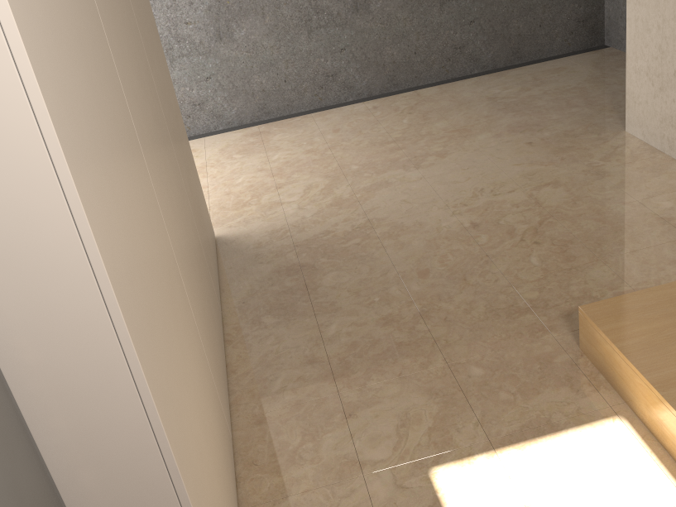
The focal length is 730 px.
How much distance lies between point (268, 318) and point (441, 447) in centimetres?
106

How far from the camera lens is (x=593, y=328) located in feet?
7.86

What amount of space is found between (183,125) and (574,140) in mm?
2193

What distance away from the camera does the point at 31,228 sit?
1176mm

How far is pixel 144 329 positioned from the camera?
56.5 inches

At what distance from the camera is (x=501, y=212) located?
11.6 feet

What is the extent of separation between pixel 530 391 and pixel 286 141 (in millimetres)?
2982

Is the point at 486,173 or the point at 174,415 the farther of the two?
the point at 486,173

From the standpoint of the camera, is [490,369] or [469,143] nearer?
[490,369]

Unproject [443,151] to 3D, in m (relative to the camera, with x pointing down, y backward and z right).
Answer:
(-0.61, -4.34, 0.62)

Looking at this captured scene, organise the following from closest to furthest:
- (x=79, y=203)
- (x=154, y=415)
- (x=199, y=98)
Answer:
(x=79, y=203) < (x=154, y=415) < (x=199, y=98)

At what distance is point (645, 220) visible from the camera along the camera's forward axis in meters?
3.24

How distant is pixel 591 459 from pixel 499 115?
9.85 feet

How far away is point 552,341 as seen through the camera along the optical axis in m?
2.62

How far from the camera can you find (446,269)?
3172 millimetres

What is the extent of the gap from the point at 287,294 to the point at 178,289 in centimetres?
121

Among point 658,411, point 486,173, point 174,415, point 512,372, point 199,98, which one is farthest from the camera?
point 199,98

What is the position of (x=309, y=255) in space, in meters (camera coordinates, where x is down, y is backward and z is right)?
(0.01, -3.49, -0.13)

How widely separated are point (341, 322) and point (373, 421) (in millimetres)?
610

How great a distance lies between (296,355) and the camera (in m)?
2.82

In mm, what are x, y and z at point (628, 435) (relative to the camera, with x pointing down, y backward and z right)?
(539, -2179, 861)

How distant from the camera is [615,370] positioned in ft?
7.59

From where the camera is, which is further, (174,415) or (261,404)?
(261,404)
